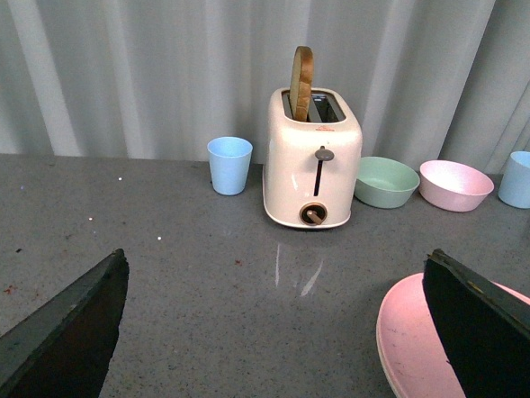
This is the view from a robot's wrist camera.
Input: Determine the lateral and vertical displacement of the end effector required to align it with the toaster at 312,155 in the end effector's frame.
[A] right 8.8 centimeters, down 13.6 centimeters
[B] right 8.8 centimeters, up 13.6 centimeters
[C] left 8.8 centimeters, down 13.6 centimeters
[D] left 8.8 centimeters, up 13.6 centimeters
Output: [A]
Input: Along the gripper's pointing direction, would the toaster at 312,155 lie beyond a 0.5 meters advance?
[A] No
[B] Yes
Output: [A]
